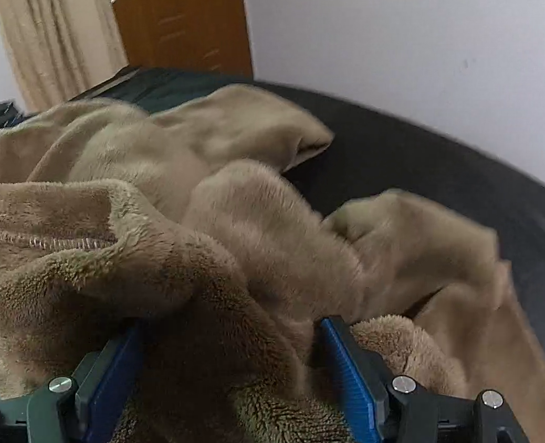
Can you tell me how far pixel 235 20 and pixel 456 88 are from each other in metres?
1.073

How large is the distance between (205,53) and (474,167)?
135.9 centimetres

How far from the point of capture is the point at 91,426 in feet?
0.183

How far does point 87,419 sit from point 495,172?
0.428 meters

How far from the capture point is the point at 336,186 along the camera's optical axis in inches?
12.61

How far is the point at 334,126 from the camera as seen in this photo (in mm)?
402

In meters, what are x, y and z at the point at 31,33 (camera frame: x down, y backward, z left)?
(-0.552, -0.610, 0.656)

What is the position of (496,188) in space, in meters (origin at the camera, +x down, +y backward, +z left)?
(-0.040, -0.306, -0.259)

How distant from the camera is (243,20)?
141.9cm

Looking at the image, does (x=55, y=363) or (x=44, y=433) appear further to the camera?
(x=55, y=363)

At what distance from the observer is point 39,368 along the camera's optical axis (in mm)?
86

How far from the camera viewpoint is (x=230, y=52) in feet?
4.804

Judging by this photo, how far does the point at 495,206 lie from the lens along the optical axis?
0.288 meters

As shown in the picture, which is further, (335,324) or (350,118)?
(350,118)

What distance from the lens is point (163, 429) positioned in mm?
95

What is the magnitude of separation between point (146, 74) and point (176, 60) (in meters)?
0.716

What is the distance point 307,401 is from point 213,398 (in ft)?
0.106

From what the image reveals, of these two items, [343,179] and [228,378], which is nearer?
[228,378]

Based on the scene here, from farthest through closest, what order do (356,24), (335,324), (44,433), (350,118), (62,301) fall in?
(356,24) > (350,118) > (335,324) > (62,301) > (44,433)

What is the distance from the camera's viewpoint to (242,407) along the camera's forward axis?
0.094 m

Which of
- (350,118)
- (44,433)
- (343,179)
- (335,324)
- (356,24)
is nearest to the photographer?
(44,433)

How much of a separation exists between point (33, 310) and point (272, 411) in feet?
0.282

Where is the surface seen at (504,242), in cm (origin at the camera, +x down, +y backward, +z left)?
(1.7, -25.5, -22.6)
